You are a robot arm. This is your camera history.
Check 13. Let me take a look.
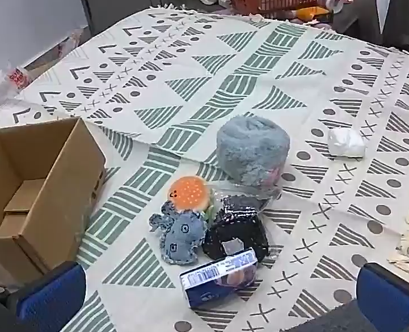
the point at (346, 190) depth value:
47.6 centimeters
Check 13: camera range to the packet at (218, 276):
36.8 centimeters
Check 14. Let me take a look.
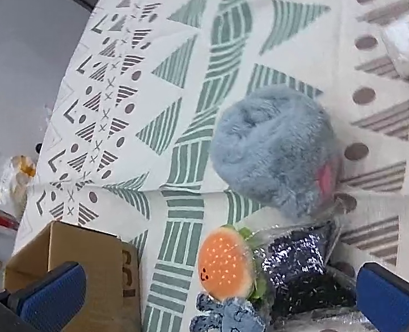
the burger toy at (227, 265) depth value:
28.8 centimeters
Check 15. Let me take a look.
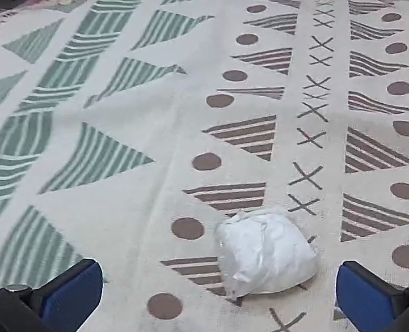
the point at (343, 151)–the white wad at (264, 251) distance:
9.6 centimeters
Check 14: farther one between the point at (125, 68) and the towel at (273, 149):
the point at (125, 68)
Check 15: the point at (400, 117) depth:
25.5 centimeters
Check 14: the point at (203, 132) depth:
38.2 centimeters
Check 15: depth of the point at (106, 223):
23.7 centimeters
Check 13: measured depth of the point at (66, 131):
52.3 centimeters
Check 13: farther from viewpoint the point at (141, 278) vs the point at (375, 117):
the point at (375, 117)
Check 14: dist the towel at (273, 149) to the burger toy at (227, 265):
9.3 centimeters
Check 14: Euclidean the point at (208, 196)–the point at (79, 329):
15.8 centimeters
